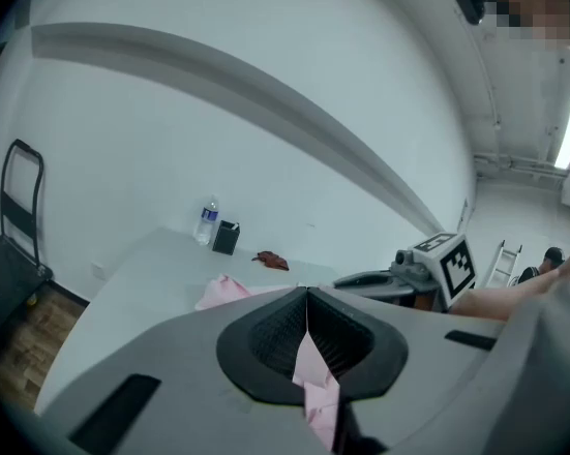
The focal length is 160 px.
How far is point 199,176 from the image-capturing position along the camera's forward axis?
61.5 cm

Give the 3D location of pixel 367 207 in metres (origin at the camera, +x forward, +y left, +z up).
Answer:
(0.963, -0.561, 0.132)

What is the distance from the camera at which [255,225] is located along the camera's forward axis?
76.5 cm

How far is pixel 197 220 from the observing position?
66.9cm

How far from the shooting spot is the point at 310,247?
91.1cm

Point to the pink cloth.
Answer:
(309, 359)

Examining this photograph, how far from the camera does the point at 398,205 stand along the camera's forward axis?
1080 millimetres

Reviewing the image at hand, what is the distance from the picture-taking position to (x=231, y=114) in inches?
22.37

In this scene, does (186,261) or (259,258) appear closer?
(186,261)

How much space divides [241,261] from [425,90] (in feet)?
5.873

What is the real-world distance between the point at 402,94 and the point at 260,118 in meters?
0.938

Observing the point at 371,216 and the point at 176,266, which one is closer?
the point at 176,266

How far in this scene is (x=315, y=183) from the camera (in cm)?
79.2

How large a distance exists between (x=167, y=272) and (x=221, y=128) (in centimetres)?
58.2

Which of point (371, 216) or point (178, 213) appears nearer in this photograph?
point (178, 213)

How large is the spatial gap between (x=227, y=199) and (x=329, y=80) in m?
0.711

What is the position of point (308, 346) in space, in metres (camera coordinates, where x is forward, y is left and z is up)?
(0.330, -0.050, -0.291)

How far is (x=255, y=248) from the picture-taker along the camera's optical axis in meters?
0.802
